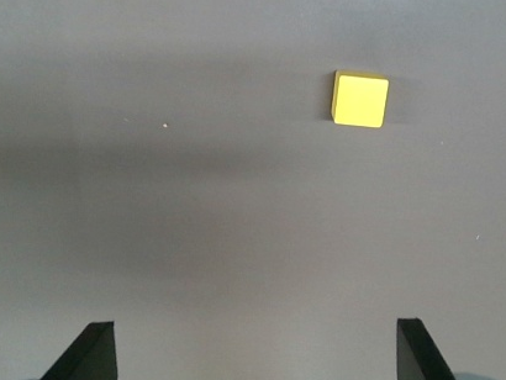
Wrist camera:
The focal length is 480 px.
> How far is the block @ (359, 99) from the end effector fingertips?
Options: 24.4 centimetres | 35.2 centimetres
35.2 centimetres
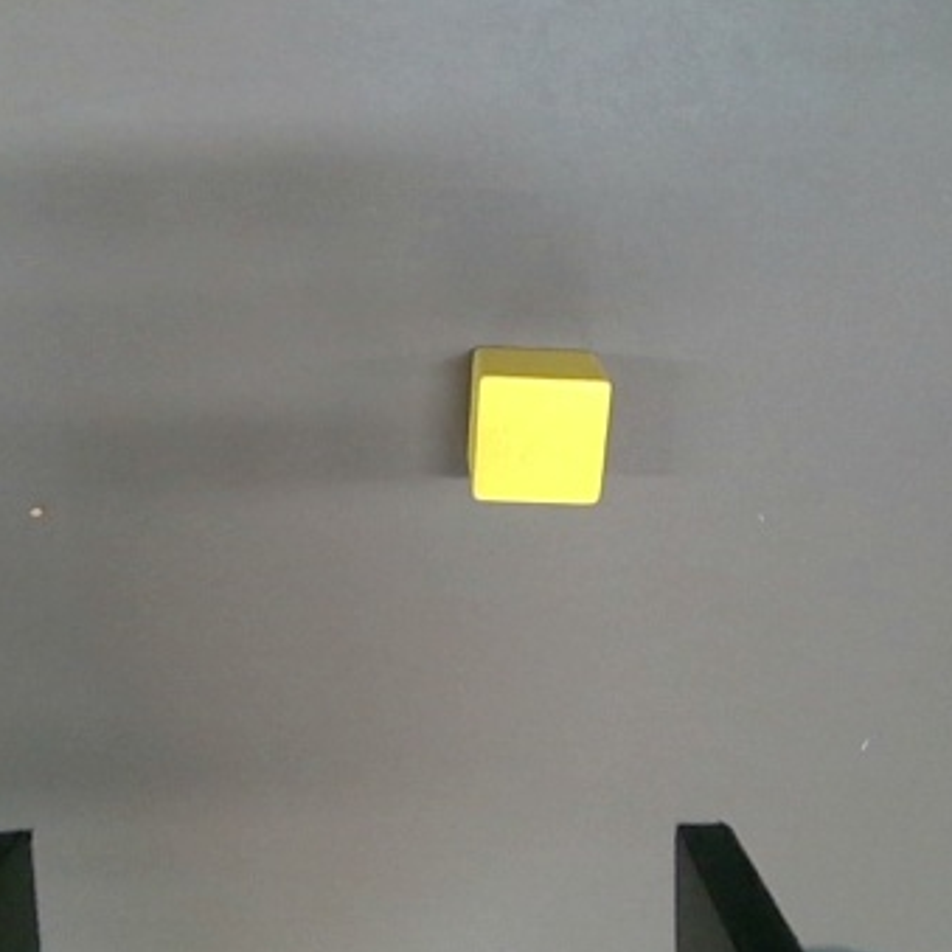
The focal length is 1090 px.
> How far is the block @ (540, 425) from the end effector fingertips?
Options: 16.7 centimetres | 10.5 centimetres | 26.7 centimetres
26.7 centimetres
